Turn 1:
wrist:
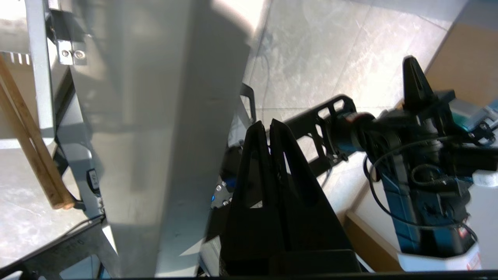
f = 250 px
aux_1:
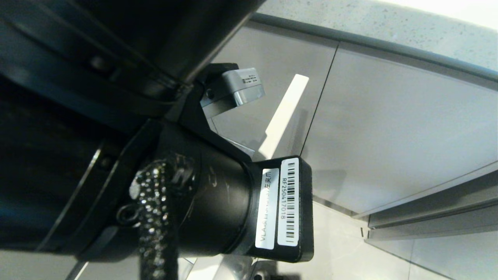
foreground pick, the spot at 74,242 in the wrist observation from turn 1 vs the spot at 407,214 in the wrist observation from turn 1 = spot at 74,242 in the wrist observation from turn 1
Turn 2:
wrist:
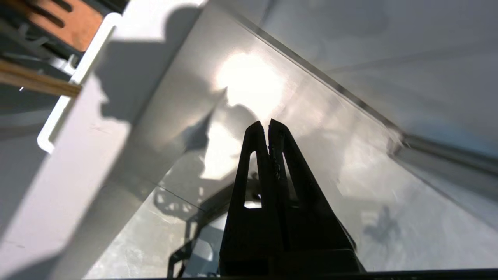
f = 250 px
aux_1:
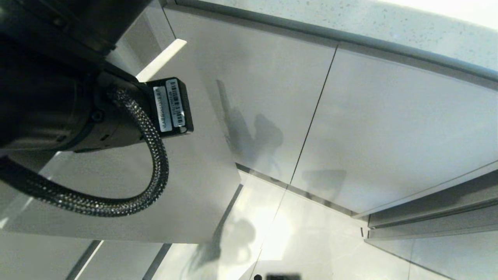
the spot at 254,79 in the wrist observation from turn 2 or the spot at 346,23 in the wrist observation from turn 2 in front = spot at 346,23 in the wrist observation from turn 2
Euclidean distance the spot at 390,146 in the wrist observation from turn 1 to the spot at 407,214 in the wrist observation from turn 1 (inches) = 5.7
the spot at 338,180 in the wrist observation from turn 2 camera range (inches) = 42.1
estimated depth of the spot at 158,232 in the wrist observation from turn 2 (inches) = 37.6
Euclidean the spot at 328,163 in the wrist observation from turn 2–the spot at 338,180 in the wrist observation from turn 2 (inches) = 3.3
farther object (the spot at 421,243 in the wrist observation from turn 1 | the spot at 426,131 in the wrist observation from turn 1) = spot at 421,243 in the wrist observation from turn 1
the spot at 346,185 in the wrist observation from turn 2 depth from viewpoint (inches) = 42.3
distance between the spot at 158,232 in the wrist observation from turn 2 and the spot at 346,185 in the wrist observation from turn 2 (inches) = 30.8
